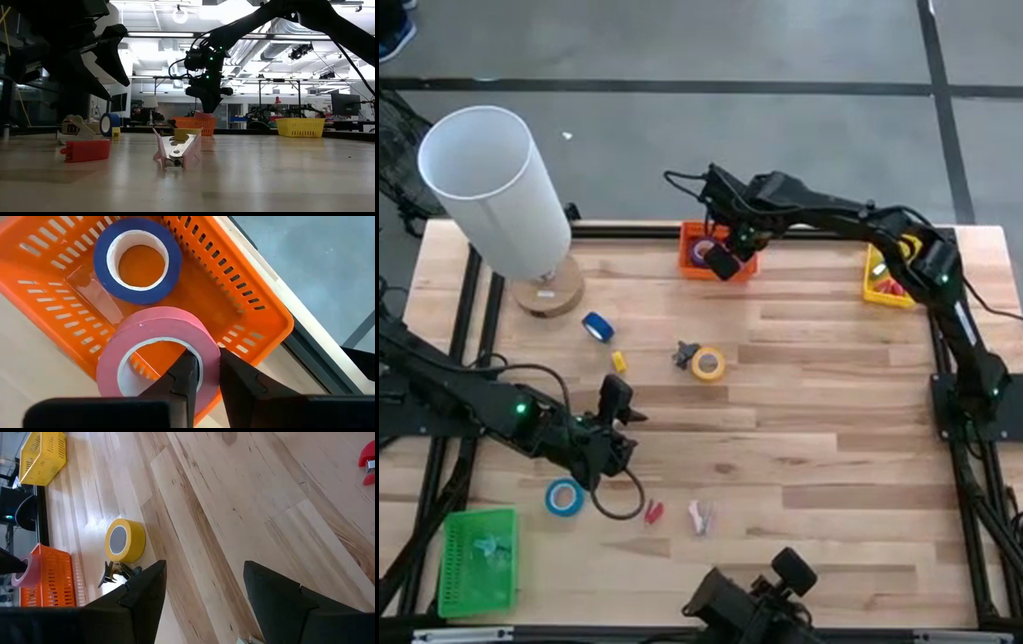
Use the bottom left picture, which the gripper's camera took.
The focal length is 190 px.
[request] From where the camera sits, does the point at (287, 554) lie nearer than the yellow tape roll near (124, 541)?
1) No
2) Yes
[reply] 2
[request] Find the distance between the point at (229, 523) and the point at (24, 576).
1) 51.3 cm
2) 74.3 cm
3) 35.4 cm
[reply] 3
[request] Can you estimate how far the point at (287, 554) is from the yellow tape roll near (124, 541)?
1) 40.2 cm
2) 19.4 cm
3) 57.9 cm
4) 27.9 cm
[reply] 2
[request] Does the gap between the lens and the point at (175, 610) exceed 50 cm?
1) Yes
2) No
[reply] 2
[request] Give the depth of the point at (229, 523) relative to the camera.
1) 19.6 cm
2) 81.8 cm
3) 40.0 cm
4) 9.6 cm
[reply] 1
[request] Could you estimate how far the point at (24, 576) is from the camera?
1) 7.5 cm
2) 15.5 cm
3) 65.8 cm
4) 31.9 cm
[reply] 4
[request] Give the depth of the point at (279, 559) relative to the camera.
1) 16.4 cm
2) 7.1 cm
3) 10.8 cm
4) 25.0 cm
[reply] 1
